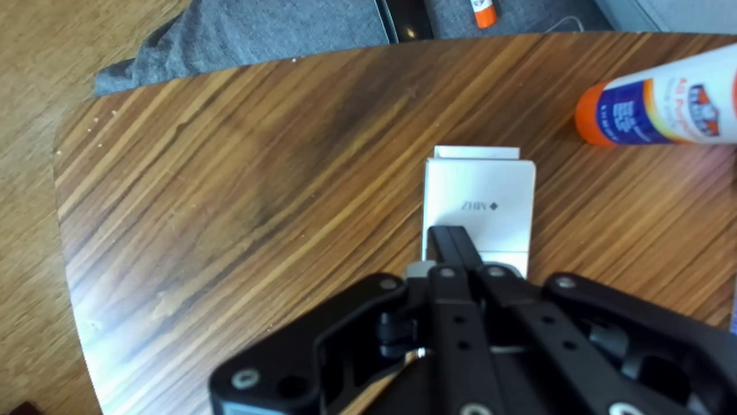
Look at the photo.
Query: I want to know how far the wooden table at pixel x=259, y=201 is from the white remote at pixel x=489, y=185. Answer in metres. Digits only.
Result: 0.097
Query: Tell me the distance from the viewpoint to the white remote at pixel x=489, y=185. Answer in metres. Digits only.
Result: 0.167
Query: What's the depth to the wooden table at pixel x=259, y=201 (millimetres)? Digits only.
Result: 184
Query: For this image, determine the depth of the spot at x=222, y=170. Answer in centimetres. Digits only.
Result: 18.2
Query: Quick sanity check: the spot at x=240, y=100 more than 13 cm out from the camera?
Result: yes
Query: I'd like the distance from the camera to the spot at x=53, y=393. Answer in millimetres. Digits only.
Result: 1198
